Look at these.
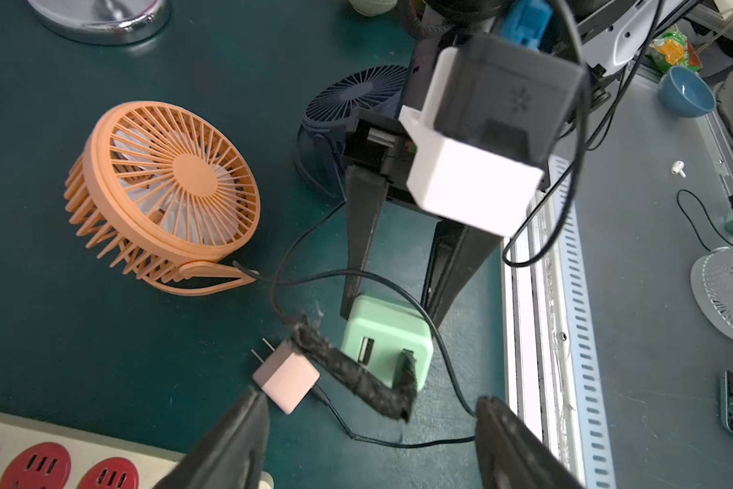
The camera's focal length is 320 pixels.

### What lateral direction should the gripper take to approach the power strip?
Left.

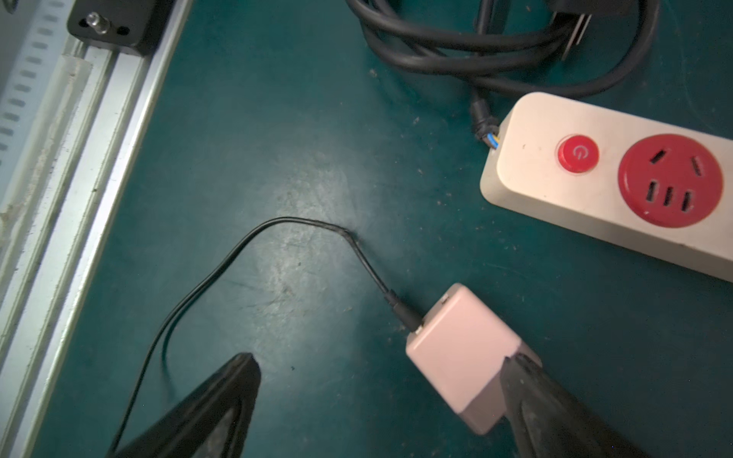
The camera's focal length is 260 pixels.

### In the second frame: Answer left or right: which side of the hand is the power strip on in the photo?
Right.

